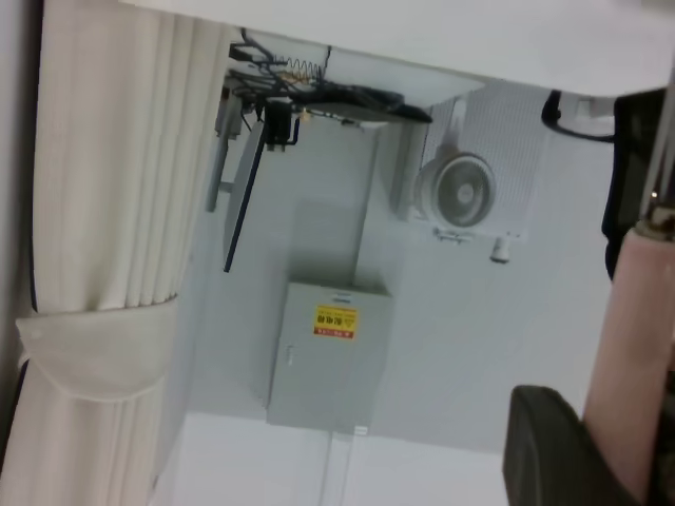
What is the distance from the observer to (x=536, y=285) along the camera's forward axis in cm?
301.7

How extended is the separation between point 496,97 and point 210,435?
80.29 inches

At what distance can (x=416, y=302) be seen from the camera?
3026 millimetres

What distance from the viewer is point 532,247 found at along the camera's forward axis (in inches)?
117.57

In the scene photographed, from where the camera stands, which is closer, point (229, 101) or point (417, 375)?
point (229, 101)

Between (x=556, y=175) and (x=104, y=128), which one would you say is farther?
(x=556, y=175)

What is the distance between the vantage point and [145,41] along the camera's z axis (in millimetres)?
633

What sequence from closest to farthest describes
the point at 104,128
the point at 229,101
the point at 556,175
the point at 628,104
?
the point at 104,128, the point at 229,101, the point at 628,104, the point at 556,175

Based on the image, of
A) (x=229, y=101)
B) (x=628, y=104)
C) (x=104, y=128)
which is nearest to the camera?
(x=104, y=128)

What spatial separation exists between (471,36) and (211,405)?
2811 millimetres

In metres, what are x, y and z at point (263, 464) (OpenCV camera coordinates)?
(-0.335, 1.005, 3.139)

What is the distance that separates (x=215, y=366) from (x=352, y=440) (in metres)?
0.754

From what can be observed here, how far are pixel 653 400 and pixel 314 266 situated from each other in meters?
2.901

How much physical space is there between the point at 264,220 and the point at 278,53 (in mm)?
1798

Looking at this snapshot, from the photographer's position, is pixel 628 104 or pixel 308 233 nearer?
pixel 628 104

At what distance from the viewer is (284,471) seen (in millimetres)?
3147

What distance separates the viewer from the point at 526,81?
648mm

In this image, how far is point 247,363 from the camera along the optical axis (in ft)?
10.071

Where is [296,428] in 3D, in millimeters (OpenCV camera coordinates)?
(-170, 827, 3120)

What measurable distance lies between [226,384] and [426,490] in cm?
111.1

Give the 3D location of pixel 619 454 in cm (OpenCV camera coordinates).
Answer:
(5.0, 3.4, 11.3)

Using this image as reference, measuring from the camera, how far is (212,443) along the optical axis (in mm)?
3121

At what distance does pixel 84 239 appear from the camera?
67.2cm
